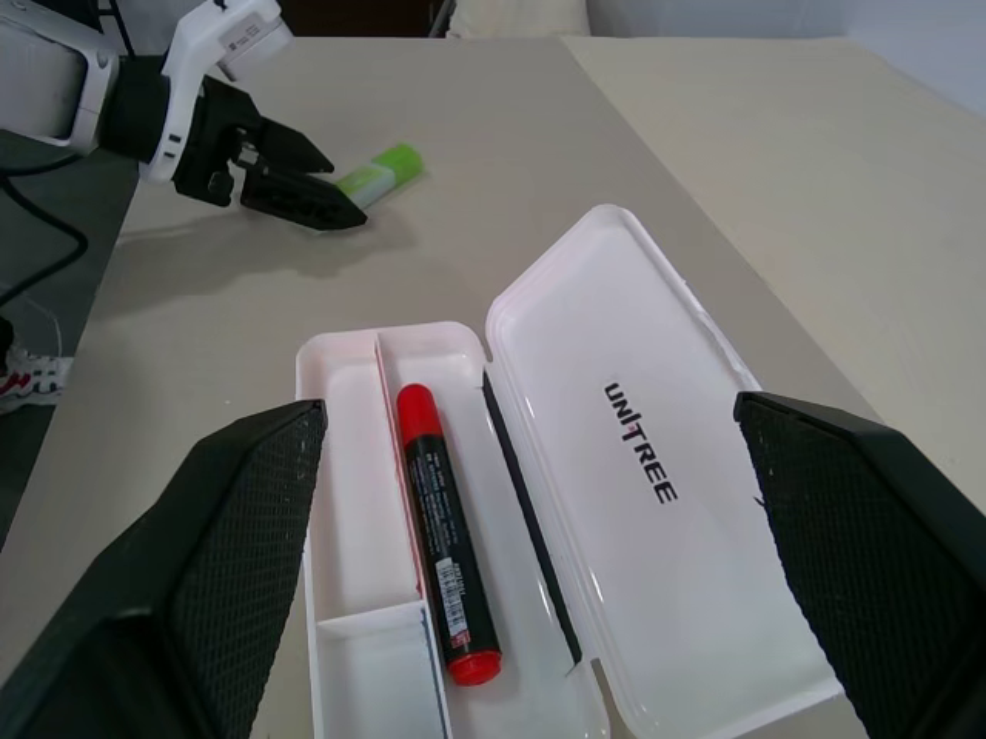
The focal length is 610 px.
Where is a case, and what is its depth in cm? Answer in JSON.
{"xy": [627, 553], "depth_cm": 20.2}
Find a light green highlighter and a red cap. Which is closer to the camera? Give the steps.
Light green highlighter: at (398, 165), depth ≈ 41.5 cm
Red cap: at (478, 668), depth ≈ 19.9 cm
Compare the depths: 19.9 < 41.5
Closer to the camera: red cap
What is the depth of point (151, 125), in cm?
30.4
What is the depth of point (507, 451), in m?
0.261
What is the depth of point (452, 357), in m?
0.298
